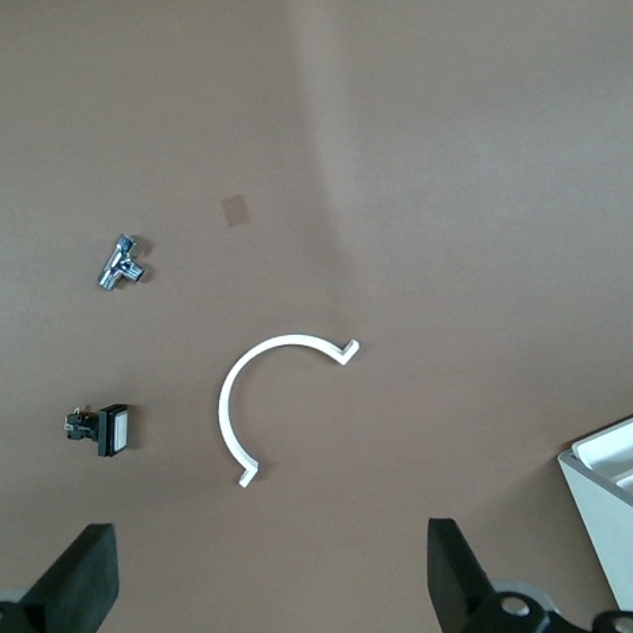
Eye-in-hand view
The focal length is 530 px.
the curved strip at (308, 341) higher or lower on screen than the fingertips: higher
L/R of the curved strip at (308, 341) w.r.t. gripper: right
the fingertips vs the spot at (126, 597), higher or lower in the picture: higher
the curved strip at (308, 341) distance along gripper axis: 16.2 in
